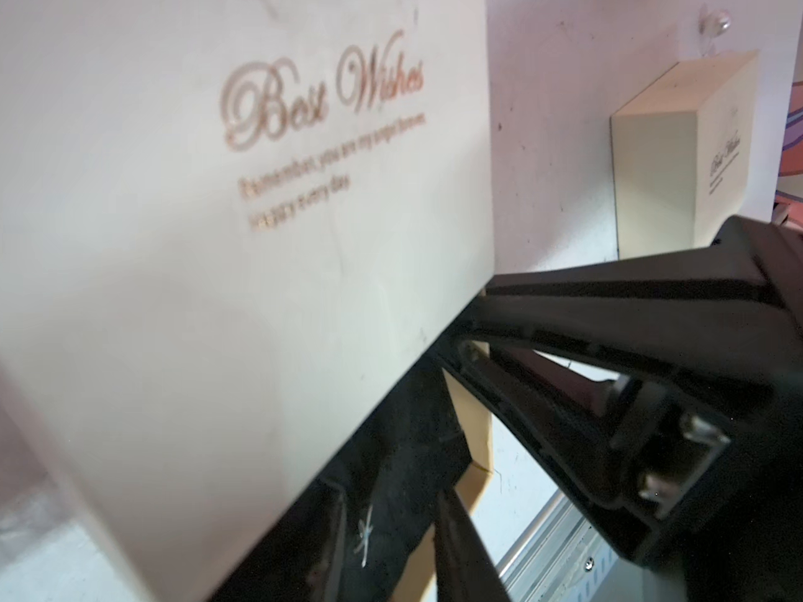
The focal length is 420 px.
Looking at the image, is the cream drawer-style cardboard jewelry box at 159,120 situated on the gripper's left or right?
left
